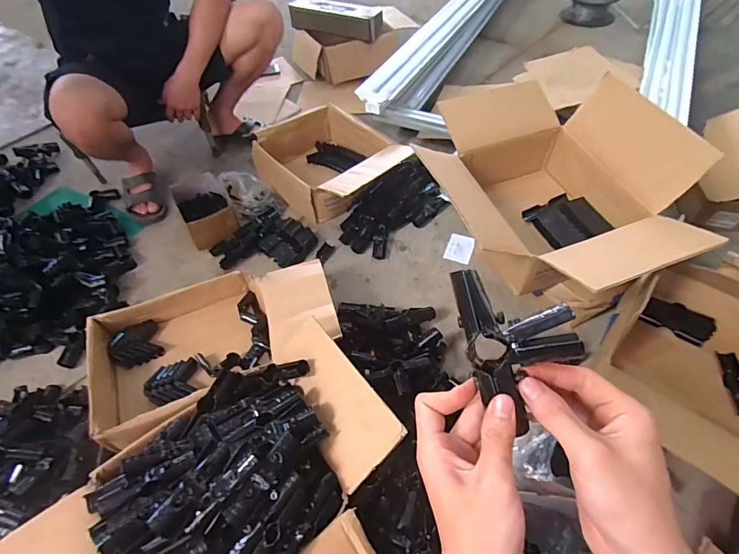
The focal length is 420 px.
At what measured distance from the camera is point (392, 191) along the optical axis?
3.748 feet

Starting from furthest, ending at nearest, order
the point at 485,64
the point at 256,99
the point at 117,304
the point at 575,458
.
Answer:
the point at 485,64
the point at 256,99
the point at 117,304
the point at 575,458

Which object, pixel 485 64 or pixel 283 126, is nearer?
pixel 283 126

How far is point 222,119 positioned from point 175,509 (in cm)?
118.3

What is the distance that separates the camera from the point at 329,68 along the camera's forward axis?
64.73 inches

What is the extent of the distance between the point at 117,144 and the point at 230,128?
1.252ft

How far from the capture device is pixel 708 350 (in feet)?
2.744

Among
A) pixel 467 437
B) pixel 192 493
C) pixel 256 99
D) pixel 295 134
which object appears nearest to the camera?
pixel 467 437

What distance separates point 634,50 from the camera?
5.304 feet

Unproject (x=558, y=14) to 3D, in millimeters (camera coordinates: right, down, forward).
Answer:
(866, -1206, 1929)

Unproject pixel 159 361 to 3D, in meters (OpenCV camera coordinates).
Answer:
(-0.443, 0.179, 0.888)

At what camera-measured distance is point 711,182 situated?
3.790ft

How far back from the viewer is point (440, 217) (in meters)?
1.178

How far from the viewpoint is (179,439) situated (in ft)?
2.246

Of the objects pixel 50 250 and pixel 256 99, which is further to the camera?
pixel 256 99

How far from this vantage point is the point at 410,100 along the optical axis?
4.516ft

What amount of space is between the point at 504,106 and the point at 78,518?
3.574 ft

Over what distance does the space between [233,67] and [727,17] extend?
2.048 m

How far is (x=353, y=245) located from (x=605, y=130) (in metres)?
0.629

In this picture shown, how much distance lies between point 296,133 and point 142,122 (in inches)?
17.47

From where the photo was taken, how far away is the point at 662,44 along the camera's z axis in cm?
134.8

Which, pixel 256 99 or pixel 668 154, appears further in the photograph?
pixel 256 99

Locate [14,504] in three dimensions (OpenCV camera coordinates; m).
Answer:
(-0.569, 0.364, 0.673)
